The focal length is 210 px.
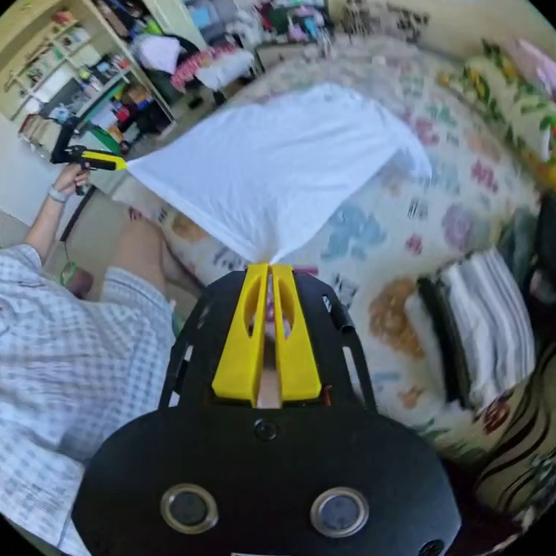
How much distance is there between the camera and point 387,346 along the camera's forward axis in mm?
439

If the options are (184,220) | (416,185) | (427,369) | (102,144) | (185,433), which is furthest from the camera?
(102,144)

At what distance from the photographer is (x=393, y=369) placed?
16.60 inches

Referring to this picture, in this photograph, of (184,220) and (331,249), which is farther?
(184,220)

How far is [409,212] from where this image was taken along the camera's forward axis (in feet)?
1.671

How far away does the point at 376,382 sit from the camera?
1.380 ft

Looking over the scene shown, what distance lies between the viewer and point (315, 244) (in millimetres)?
548

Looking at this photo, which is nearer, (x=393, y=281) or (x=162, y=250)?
(x=393, y=281)

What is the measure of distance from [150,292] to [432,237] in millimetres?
819

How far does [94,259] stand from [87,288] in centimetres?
37.5

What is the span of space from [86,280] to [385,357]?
2.283 metres

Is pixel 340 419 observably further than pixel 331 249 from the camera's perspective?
No

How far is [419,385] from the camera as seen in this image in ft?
1.301

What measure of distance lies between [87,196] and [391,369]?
3.586 meters

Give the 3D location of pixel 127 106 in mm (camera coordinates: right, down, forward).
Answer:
(-1779, -2031, 1540)

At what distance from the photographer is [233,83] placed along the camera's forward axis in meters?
1.630

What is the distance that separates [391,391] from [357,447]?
495mm

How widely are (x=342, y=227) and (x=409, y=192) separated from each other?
9.72 inches

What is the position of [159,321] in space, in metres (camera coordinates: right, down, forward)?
(-0.329, 0.124, 0.516)

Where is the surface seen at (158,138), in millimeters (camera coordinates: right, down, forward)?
(-1446, -1692, 1931)

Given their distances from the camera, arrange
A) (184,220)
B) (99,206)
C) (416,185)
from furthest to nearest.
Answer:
(99,206) > (184,220) > (416,185)

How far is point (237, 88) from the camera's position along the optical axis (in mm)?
1589

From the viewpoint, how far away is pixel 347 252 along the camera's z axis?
0.521m
